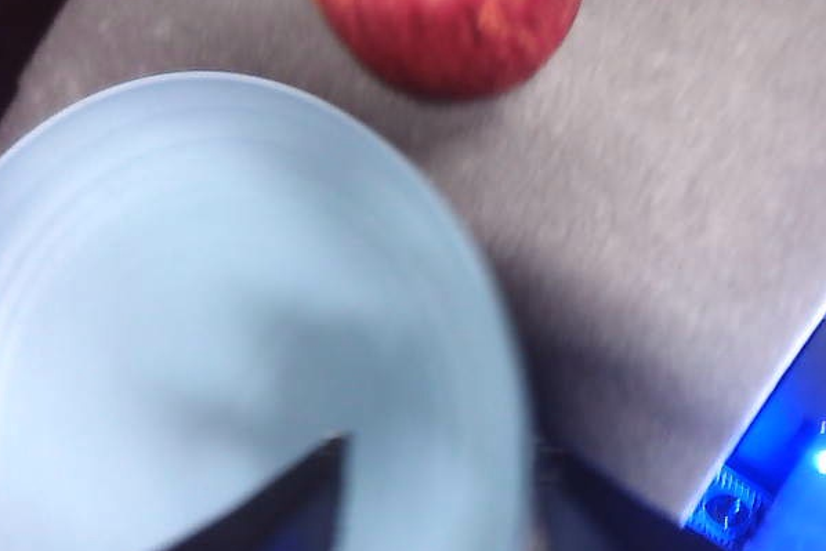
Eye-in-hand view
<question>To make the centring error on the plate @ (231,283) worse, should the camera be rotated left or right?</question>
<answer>right</answer>
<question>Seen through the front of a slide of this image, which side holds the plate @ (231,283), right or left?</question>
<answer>left</answer>
